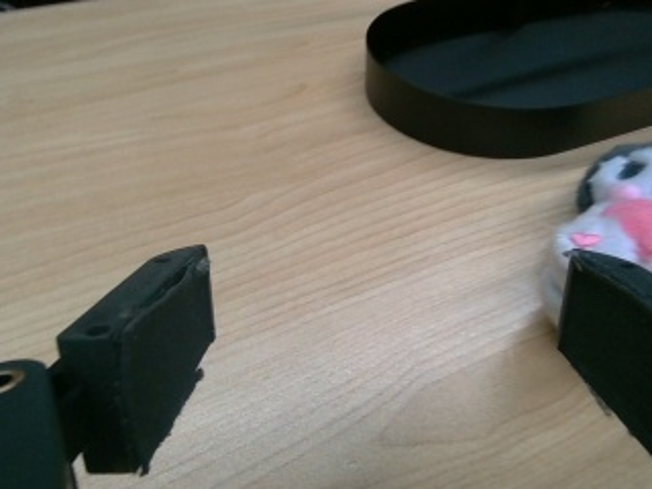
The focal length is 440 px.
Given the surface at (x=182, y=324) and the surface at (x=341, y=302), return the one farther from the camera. The surface at (x=341, y=302)
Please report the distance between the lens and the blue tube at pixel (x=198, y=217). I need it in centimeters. No blue tube in view
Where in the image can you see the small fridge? Can't see any small fridge
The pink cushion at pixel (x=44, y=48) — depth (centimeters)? Pink cushion not visible
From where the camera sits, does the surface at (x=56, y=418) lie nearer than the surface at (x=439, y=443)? Yes
